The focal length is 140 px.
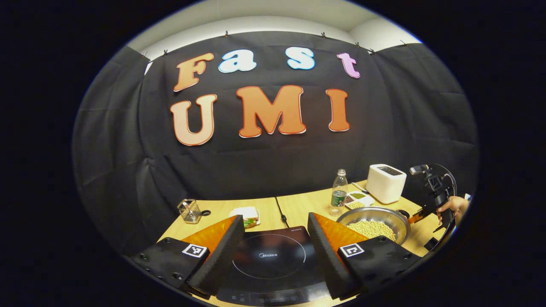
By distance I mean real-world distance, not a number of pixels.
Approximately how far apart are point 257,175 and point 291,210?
0.890ft

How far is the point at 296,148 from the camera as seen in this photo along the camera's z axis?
68.0 cm

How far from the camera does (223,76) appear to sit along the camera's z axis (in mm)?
600

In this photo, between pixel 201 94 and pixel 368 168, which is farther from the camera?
pixel 368 168

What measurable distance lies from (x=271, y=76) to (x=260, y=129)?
1.144 feet

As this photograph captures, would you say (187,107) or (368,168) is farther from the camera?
(368,168)

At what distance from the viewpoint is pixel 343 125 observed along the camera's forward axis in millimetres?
675

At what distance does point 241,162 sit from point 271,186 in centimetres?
22.2

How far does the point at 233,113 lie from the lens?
0.624m

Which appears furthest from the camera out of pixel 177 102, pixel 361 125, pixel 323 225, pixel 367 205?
pixel 361 125

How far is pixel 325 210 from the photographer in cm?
50.8

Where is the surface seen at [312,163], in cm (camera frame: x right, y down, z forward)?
(21.1, 5.1, 70.6)

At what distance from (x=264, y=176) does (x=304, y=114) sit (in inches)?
16.64

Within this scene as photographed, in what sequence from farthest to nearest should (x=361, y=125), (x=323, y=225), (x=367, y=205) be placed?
(x=361, y=125)
(x=367, y=205)
(x=323, y=225)

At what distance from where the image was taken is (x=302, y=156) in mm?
693

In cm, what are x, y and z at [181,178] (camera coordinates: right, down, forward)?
(-56.4, 16.3, 68.1)

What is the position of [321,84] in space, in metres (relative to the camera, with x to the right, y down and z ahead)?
(0.274, -0.456, 0.637)

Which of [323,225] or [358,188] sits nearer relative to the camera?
[323,225]

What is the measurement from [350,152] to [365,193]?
294mm

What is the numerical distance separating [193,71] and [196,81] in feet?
0.374

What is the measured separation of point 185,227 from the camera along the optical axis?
14.81 inches

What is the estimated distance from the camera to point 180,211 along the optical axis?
0.396 metres

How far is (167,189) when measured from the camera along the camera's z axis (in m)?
0.624
